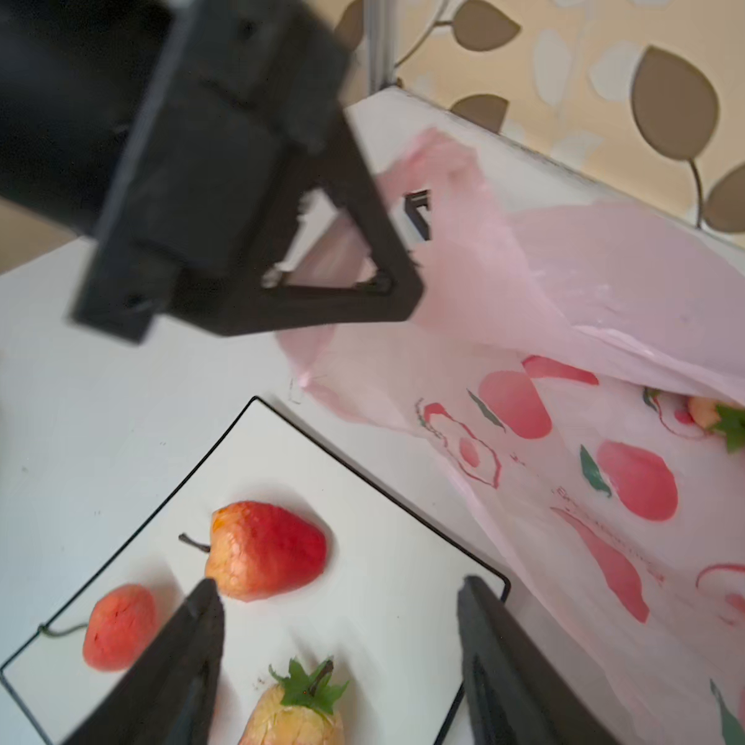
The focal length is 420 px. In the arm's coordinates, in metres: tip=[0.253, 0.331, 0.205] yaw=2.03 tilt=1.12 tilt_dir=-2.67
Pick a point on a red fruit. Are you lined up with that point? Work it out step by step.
Red fruit: pixel (122, 627)
Where the gripper would land if lowered vertically: (348, 666)
Gap right in the picture ~ -0.122 m
Gap up in the picture ~ 0.016 m
Picture right, in the arm's axes = (cos(yaw), sin(yaw)) = (cos(2.03), sin(2.03)) = (-0.443, 0.896)
Picture up, in the arm's axes = (-sin(yaw), cos(yaw)) = (-0.896, -0.443)
Move = gap right * picture right + gap up * picture up = -0.122 * (-0.443, 0.896) + 0.016 * (-0.896, -0.443) = (0.040, -0.116) m
Goal = tip + move = (0.253, 0.331) + (0.040, -0.116) = (0.293, 0.215) m
Distance to move = sqrt(0.040**2 + (-0.116)**2) = 0.123 m
Lined up (within 0.02 m)? 0.123 >= 0.02, so no
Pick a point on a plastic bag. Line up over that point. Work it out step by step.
Plastic bag: pixel (619, 482)
Where the gripper would land if lowered vertically: (348, 666)
Gap right in the picture ~ 0.198 m
Gap up in the picture ~ 0.100 m
Picture right, in the arm's axes = (cos(yaw), sin(yaw)) = (cos(2.03), sin(2.03)) = (-0.443, 0.896)
Picture up, in the arm's axes = (-sin(yaw), cos(yaw)) = (-0.896, -0.443)
Move = gap right * picture right + gap up * picture up = 0.198 * (-0.443, 0.896) + 0.100 * (-0.896, -0.443) = (-0.177, 0.133) m
Goal = tip + move = (0.253, 0.331) + (-0.177, 0.133) = (0.076, 0.464) m
Distance to move = sqrt((-0.177)**2 + 0.133**2) = 0.221 m
Lined up before moving (within 0.02 m)? 0.221 >= 0.02, so no
